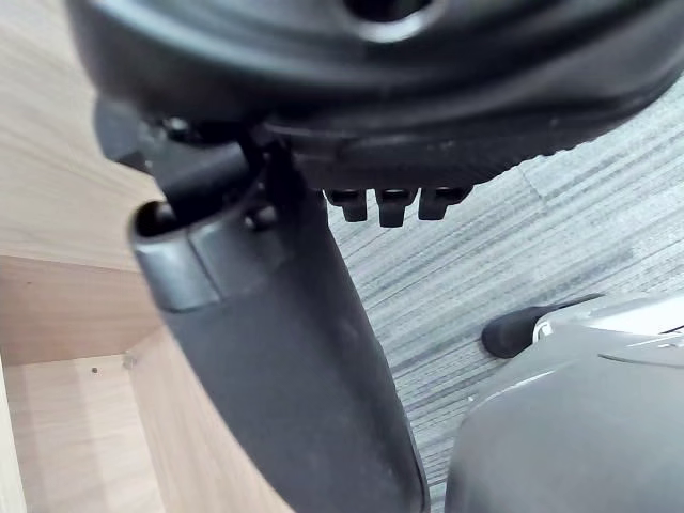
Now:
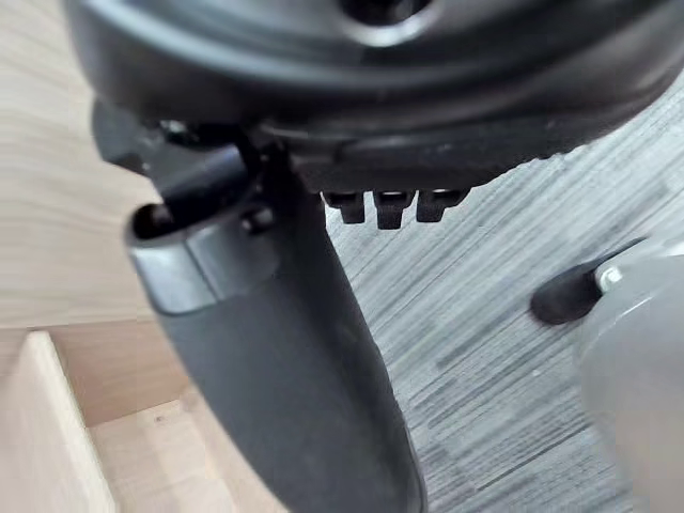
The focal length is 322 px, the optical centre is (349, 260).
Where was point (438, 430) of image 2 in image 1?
hidden
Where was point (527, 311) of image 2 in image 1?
[477, 340]
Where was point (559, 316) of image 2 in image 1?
[505, 351]
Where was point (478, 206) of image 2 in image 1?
[457, 230]
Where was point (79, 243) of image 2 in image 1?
[38, 175]
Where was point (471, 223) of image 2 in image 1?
[446, 244]
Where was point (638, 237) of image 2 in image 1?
[594, 293]
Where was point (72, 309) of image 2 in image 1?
[18, 242]
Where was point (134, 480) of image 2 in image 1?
[55, 426]
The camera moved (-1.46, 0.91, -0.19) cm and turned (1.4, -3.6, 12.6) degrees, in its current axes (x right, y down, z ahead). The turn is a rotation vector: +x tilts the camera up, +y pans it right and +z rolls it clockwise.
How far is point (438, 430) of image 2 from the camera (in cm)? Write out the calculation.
Same point in image 1: hidden, so can't triangulate
Estimated depth ≈ 60.0 cm
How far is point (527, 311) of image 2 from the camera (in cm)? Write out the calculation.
Same point in image 1: (477, 340)
Lens distortion: small
Corrected for the turn = (477, 340) rotated by (-1.4, 3.6, -12.6) degrees = (518, 318)
Parallax in x = 518 − 527 = -9 px, too small to triangulate
Estimated depth ≈ 54.0 cm
